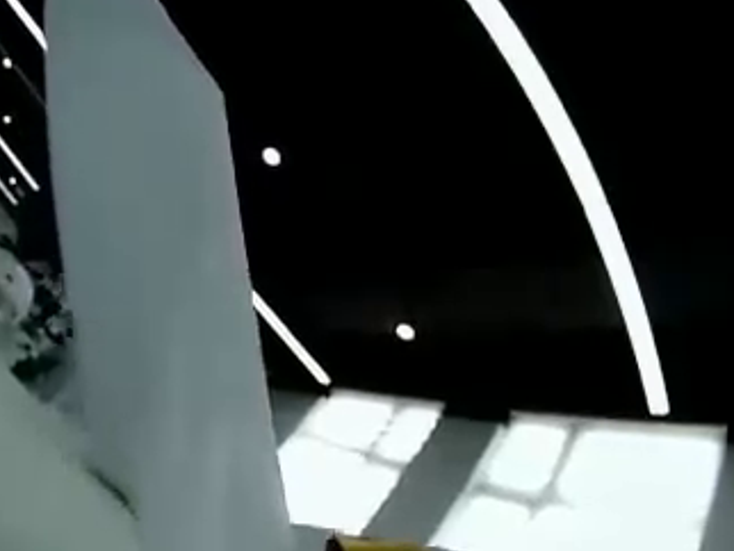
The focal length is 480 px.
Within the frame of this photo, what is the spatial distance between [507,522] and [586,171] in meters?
2.14

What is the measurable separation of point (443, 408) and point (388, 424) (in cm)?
52.7

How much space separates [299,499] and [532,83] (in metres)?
3.66

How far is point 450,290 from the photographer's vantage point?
3254 millimetres

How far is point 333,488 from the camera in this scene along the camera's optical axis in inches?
148.92

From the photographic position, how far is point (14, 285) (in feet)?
6.80

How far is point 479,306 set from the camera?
10.490 feet

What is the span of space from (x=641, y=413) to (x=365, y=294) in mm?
2264

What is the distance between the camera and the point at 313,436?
4.58 metres

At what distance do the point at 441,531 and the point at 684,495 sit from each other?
161.9 cm

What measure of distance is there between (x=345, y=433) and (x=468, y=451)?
4.574ft

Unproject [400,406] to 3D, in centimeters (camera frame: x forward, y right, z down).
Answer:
(429.7, 32.1, 118.9)

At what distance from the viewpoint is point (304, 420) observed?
4.95m

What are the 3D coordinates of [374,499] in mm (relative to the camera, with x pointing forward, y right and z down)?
(3421, 102, 1713)

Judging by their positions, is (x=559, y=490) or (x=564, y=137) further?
(x=559, y=490)

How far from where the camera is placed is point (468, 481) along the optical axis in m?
3.12

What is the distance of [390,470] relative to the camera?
3.63m

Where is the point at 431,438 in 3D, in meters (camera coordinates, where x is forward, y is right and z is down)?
(3.701, 0.549, 1.293)

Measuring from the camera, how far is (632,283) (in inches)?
74.04
